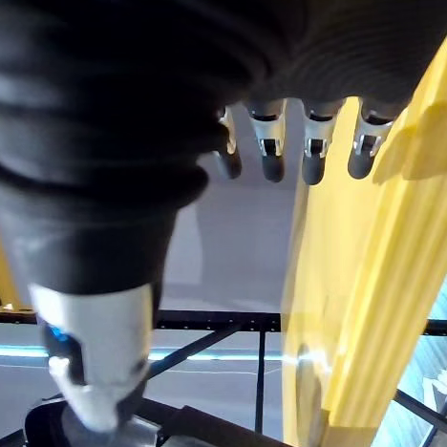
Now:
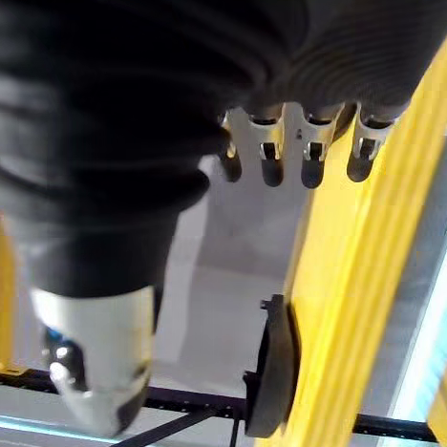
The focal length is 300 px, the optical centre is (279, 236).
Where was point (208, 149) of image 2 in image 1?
on the gripper
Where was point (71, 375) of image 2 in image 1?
on the gripper
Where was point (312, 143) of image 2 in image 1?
on the gripper
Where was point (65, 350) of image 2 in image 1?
on the gripper
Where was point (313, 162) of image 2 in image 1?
on the gripper
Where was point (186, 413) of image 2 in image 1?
[212, 330]
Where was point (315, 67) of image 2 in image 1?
on the gripper
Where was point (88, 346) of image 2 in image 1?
on the gripper
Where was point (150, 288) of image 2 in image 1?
on the gripper
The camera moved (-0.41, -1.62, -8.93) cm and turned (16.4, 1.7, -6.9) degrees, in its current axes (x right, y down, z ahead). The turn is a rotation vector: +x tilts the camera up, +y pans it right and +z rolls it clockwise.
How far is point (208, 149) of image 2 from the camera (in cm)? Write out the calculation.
Match in image 1: it moves with the camera, so can't triangulate
Depth by eye ≈ 6.5 cm
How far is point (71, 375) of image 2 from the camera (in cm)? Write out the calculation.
Match in image 1: it moves with the camera, so can't triangulate
Depth by eye ≈ 7.8 cm
